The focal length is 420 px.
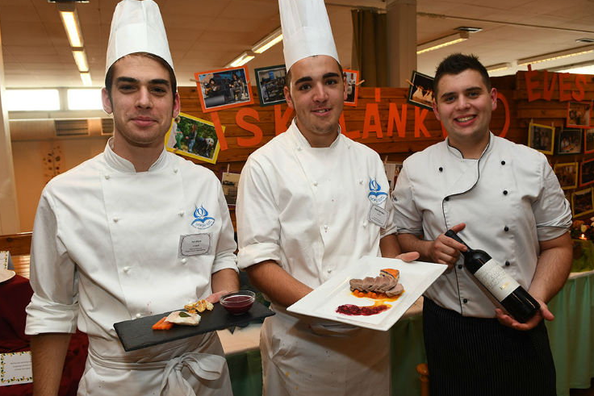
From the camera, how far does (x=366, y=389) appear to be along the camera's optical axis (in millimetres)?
1648

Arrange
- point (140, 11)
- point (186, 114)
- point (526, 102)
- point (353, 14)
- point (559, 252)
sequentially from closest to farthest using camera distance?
1. point (140, 11)
2. point (559, 252)
3. point (186, 114)
4. point (526, 102)
5. point (353, 14)

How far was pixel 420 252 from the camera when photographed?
1861 millimetres

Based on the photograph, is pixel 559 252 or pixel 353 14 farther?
pixel 353 14

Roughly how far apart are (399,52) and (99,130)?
903 cm

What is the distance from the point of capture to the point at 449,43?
8408 millimetres

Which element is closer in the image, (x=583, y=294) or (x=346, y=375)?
(x=346, y=375)

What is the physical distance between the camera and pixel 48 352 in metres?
1.29

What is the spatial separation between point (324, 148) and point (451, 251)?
657 millimetres

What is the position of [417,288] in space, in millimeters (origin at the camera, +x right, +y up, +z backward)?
(389, -291, -1351)

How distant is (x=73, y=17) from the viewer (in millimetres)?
5318

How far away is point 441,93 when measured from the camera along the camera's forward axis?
1.79m

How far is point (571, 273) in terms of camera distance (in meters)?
3.04

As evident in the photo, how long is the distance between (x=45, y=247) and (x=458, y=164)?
1602mm

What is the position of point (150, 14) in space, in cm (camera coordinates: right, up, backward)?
(-52, 65, -148)

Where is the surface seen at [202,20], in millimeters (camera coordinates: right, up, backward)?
(-1428, 2673, -6304)

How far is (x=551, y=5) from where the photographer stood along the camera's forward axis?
6.39 metres

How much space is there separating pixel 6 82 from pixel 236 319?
1192cm

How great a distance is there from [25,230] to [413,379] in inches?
424

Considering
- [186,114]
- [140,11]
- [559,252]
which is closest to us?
[140,11]

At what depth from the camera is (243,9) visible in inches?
233

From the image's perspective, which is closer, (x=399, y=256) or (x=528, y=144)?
(x=399, y=256)

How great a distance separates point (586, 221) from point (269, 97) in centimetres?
293
